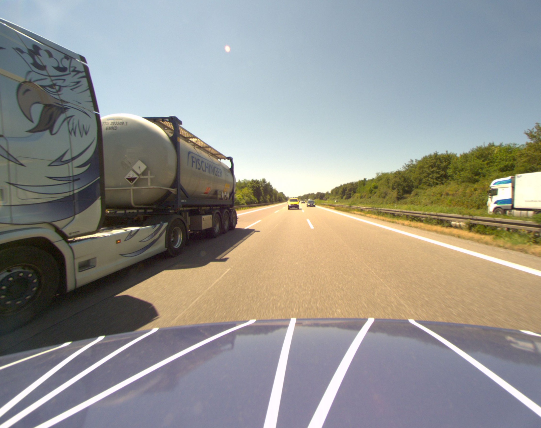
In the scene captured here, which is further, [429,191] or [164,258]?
[429,191]

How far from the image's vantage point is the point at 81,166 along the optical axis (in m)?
4.01

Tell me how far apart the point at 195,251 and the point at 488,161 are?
54.8 meters

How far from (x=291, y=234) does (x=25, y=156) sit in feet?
29.6

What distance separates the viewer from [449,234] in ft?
30.0

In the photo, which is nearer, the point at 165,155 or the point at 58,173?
the point at 58,173

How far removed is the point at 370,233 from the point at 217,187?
7.34 meters

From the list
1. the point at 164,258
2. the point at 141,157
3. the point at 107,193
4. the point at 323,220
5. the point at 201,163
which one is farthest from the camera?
the point at 323,220

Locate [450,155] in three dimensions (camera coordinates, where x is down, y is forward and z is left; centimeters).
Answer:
(-1416, 5069, -4369)

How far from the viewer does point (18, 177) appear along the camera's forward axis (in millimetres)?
3194

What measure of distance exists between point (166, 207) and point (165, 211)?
54cm

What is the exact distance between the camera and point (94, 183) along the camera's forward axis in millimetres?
4289

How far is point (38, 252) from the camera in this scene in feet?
12.9

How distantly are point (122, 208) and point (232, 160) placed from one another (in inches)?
271

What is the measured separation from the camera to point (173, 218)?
800 centimetres

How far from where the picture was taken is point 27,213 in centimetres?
334

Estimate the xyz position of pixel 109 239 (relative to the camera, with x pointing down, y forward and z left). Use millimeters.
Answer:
(506, 5034, 3184)

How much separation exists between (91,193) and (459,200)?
50276 millimetres

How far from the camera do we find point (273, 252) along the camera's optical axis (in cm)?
750

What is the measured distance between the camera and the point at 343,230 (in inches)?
465

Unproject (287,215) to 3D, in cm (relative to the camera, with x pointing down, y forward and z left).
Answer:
(12, 2472, -194)

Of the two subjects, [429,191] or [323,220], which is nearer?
[323,220]

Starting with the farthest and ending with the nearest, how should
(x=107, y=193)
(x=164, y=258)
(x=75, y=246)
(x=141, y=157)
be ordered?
1. (x=164, y=258)
2. (x=141, y=157)
3. (x=107, y=193)
4. (x=75, y=246)
